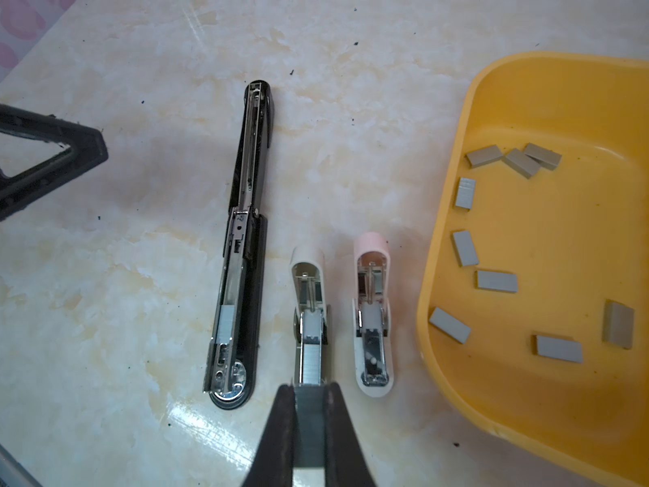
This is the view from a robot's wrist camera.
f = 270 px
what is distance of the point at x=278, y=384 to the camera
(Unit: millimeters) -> It's about 212 mm away.
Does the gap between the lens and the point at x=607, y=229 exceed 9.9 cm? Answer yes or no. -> yes
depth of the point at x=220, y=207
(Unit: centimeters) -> Estimated at 26.8 cm.
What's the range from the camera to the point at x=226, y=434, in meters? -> Approximately 0.203 m.
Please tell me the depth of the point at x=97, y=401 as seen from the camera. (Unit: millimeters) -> About 218 mm.
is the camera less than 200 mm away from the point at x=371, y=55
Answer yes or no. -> no
